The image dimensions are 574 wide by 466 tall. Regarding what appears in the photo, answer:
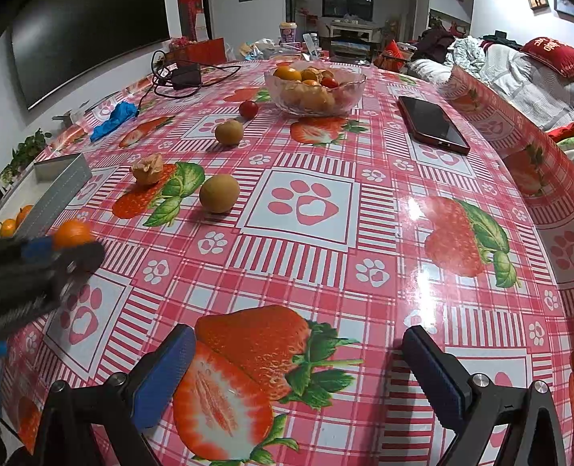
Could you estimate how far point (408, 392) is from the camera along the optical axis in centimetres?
8.4

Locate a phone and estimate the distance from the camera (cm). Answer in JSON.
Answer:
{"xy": [432, 123], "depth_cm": 25.1}

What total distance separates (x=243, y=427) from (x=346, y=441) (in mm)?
44

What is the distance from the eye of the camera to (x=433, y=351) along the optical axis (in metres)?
0.074

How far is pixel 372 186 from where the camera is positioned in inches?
6.95

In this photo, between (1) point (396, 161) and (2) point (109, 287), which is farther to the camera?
(1) point (396, 161)

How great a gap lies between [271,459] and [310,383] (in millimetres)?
39

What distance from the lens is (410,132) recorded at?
0.809ft

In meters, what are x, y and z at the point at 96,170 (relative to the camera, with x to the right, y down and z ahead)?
(-0.240, -0.085, 0.236)

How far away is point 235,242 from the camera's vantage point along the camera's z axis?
0.145 metres

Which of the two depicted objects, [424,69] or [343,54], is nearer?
[343,54]

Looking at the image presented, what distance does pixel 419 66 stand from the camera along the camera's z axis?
1.606 meters

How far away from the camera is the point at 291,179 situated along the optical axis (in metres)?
0.183

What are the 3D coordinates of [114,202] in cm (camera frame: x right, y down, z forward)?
(-15.7, -3.1, 18.4)

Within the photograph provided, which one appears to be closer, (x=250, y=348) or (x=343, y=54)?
(x=250, y=348)

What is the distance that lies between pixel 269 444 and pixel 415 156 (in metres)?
0.250

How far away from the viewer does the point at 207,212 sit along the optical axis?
16.4 cm

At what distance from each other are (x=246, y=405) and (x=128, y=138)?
0.357 meters
